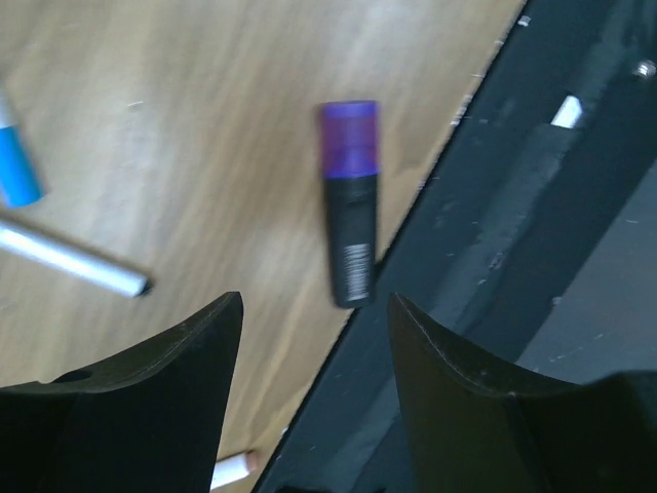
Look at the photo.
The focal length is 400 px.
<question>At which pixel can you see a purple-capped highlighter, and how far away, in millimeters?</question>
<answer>349,216, 194 mm</answer>
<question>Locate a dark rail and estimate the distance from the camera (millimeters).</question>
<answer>493,236, 232 mm</answer>
